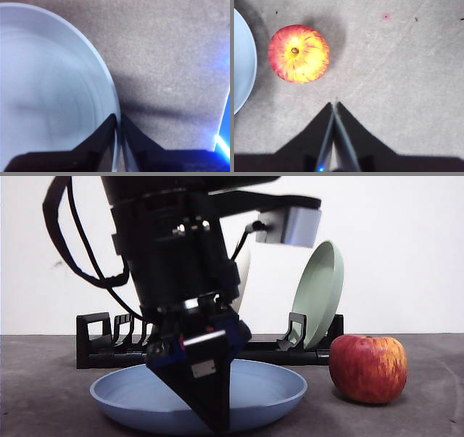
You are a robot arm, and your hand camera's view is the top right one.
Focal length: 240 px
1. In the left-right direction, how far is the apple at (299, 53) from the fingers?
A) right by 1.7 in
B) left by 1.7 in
B) left by 1.7 in
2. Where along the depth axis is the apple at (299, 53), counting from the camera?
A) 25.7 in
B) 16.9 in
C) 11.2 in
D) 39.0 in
C) 11.2 in
